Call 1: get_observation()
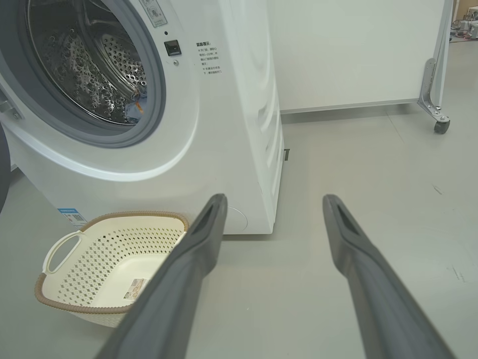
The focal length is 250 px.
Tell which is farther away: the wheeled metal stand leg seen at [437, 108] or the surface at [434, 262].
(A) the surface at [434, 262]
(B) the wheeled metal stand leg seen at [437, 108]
B
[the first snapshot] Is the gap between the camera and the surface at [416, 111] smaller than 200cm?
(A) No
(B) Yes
B
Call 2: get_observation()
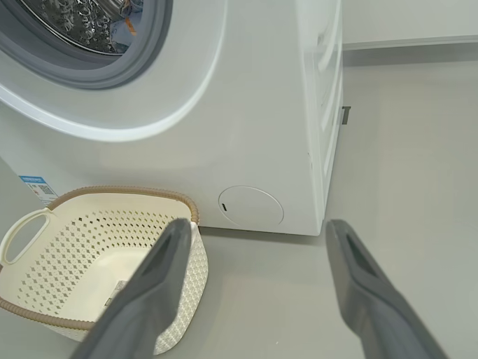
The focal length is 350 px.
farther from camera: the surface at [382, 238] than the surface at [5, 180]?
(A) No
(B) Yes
A
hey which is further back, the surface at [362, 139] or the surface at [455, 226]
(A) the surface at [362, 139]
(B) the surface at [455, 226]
A
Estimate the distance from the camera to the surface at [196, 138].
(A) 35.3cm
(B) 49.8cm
B
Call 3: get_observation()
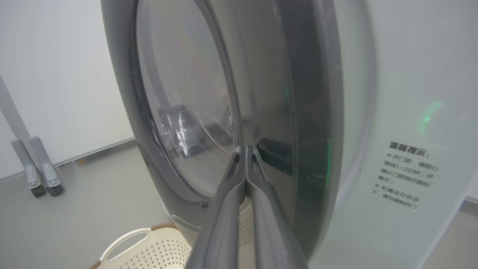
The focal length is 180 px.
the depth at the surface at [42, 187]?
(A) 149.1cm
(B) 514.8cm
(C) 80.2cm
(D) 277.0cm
C
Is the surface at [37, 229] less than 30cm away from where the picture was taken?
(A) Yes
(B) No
B
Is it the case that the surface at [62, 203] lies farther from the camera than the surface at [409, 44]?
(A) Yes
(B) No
A
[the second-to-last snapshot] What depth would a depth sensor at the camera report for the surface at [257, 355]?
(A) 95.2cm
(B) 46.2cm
B
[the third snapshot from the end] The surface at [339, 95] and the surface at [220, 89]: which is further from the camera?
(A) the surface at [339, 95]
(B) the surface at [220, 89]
A
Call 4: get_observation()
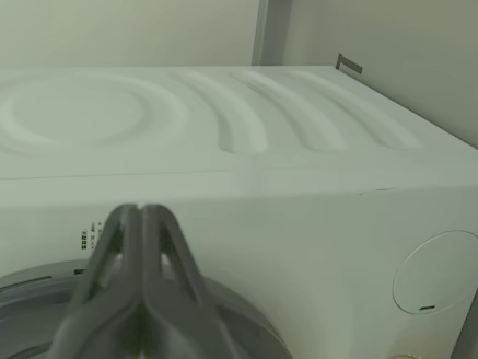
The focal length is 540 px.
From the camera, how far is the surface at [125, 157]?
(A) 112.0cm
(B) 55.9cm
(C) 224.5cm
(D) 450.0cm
B
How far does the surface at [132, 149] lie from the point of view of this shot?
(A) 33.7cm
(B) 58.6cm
B
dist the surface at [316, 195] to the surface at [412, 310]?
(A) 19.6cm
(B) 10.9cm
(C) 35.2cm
A
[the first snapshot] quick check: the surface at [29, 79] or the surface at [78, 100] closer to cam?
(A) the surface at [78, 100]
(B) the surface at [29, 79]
B
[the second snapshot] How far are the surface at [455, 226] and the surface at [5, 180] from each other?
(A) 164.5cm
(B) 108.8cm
B
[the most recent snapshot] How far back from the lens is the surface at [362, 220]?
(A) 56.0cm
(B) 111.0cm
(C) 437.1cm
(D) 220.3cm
A
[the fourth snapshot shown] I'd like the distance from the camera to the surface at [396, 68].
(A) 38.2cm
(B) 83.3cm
B
